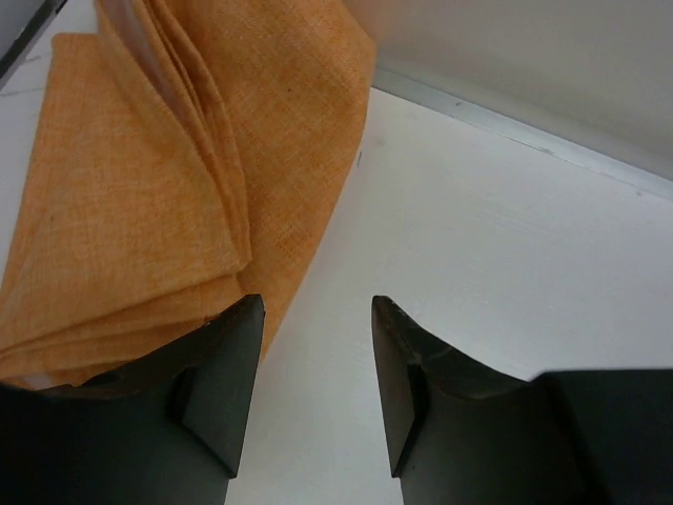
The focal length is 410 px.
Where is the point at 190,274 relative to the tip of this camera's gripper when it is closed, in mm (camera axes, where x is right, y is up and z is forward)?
(-78, 7, 83)

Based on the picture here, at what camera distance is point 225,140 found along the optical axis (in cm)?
28.2

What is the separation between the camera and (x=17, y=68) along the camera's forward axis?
0.333 metres

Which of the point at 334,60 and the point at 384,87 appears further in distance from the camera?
the point at 384,87

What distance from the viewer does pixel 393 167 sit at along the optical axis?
317 mm

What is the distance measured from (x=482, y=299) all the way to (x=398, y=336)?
0.663 feet

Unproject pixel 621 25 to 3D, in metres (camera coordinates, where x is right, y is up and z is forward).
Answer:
(0.170, 0.140, 0.245)

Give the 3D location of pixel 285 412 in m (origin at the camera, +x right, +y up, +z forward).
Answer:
(-0.034, -0.098, 0.259)

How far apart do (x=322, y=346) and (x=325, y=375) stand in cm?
1.8

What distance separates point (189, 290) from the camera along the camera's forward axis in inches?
9.27

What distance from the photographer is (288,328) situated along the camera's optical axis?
27.5 cm

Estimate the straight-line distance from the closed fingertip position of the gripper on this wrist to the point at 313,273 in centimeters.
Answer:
13.8

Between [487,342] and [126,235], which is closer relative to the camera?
[126,235]

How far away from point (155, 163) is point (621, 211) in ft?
1.141

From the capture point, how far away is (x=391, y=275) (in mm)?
288

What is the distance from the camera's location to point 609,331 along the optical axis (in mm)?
283

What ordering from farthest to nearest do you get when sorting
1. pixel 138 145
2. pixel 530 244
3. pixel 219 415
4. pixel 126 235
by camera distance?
pixel 530 244
pixel 138 145
pixel 126 235
pixel 219 415

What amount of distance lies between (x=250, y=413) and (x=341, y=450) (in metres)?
0.062

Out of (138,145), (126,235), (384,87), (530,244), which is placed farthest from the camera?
(384,87)

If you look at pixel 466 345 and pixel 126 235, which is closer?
pixel 126 235

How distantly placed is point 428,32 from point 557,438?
0.327m

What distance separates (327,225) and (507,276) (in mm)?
132

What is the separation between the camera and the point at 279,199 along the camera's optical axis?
283mm

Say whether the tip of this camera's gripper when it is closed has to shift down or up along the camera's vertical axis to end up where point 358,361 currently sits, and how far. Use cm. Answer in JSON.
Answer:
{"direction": "down", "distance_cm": 5.2}

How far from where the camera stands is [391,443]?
0.377 ft

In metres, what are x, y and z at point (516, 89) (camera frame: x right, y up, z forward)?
(0.140, 0.133, 0.321)

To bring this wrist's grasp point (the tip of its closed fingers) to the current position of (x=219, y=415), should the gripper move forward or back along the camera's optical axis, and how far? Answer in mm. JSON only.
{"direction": "back", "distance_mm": 56}
